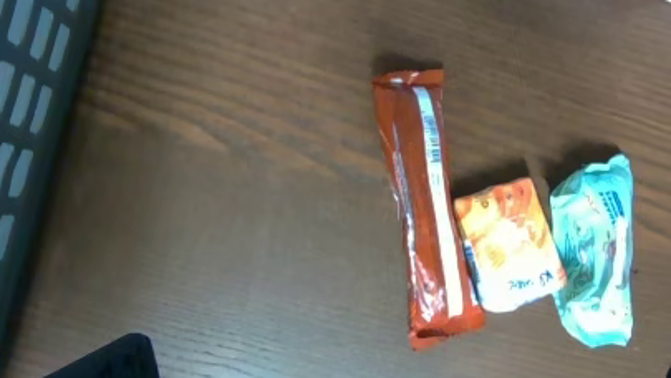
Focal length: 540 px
Question: The surface at (x=613, y=101) — depth?
Answer: approx. 36.5 cm

Question: How much is the distance from the surface at (x=375, y=299) to the surface at (x=602, y=360)?
Answer: approx. 16.2 cm

Question: Estimate depth: the surface at (x=507, y=206).
Answer: approx. 32.9 cm

Question: Checking: how far is the surface at (x=602, y=360) from my camera right now?
Answer: approx. 34.8 cm

Question: For this image, determine the depth of the surface at (x=375, y=299).
Answer: approx. 35.7 cm

Question: Can you measure the surface at (x=252, y=17) to the surface at (x=613, y=101)?
Answer: approx. 26.3 cm

Question: If you measured straight from the surface at (x=232, y=229) to the surface at (x=234, y=222) with a ruler, what would you get?
Answer: approx. 0.4 cm

Question: How much distance separates the camera from the surface at (x=252, y=17)?
Answer: approx. 37.8 cm

